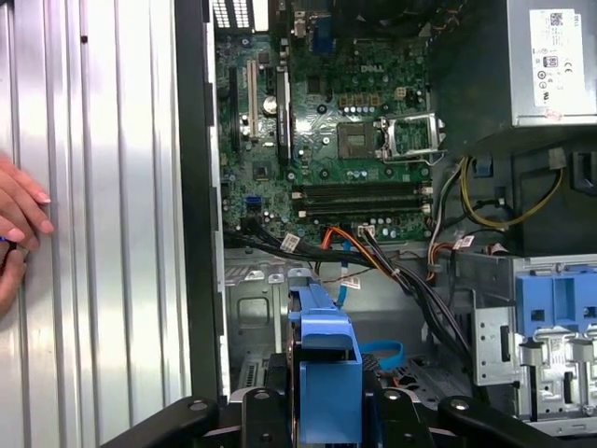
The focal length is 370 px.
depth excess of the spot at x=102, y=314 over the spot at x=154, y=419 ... 13.1 in
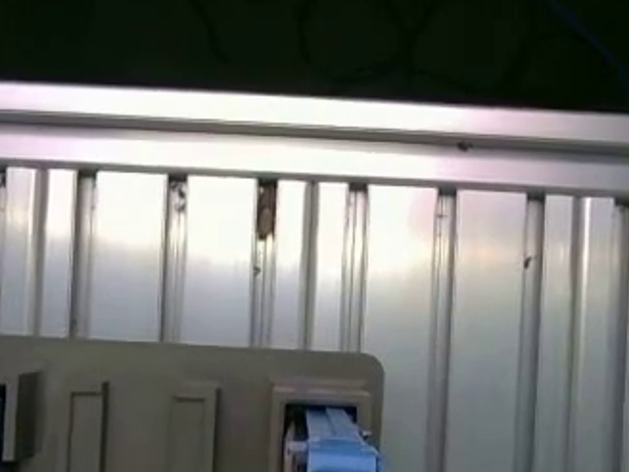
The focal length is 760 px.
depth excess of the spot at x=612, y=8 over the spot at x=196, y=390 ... 36.3 in
